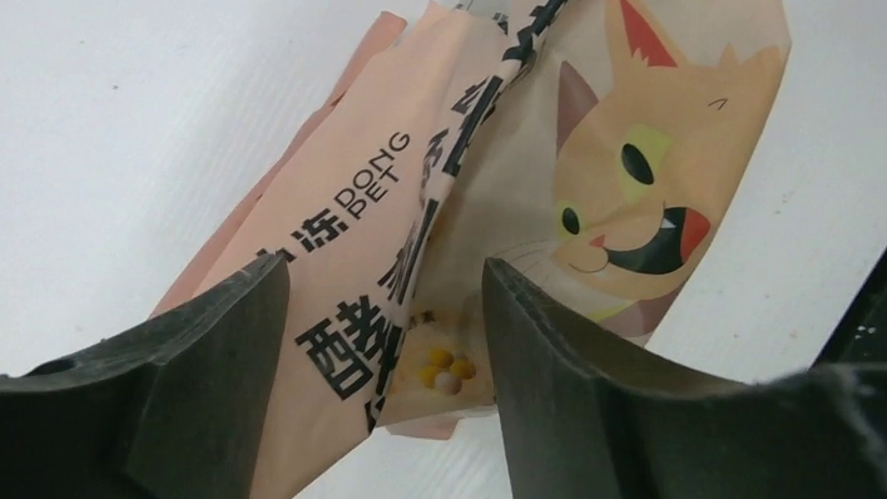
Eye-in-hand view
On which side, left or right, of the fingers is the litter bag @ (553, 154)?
right

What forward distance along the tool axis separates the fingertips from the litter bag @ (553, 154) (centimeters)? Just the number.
3

